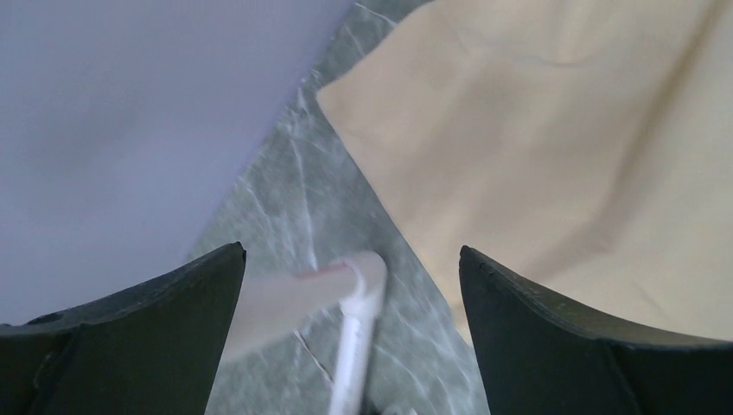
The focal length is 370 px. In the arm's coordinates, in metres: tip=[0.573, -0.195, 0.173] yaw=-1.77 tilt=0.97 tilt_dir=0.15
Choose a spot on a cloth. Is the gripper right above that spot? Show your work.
Cloth: pixel (530, 118)
Spot straight below the gripper: (444, 234)
Error right in the picture ≈ 0.058 m
Error up in the picture ≈ 0.080 m
Picture right, in the arm's axes = (cos(yaw), sin(yaw)) = (cos(-1.77), sin(-1.77)) = (-0.198, -0.980)
Picture up, in the arm's axes = (-sin(yaw), cos(yaw)) = (0.980, -0.198)
Move = error right · picture right + error up · picture up = 0.058 · (-0.198, -0.980) + 0.080 · (0.980, -0.198) = (0.067, -0.073) m
New position = tip + move = (0.573, -0.195) + (0.067, -0.073) = (0.640, -0.268) m
Length of the move = √(0.067² + (-0.073)²) = 0.099 m
Lined up (within 0.02 m)? 0.099 ≥ 0.02, so no
